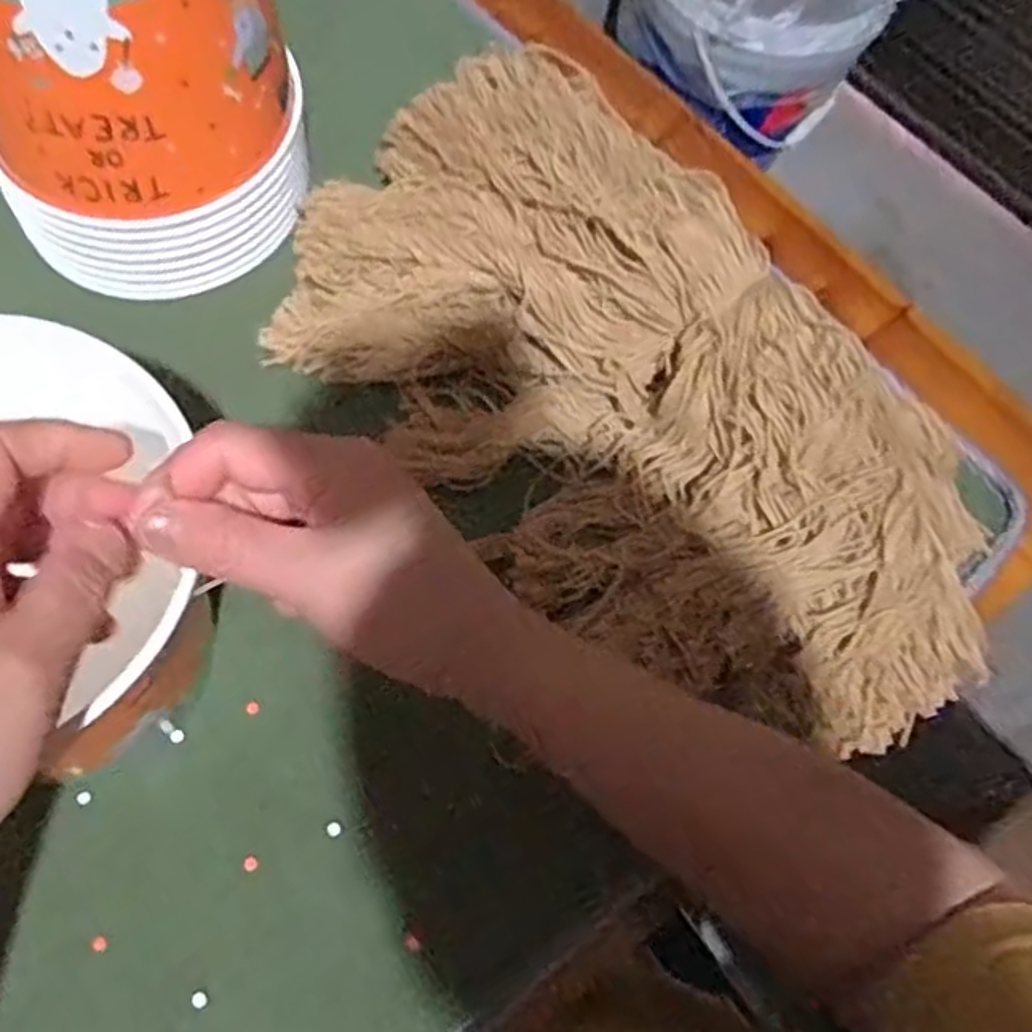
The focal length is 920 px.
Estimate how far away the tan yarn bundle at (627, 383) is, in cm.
43.3
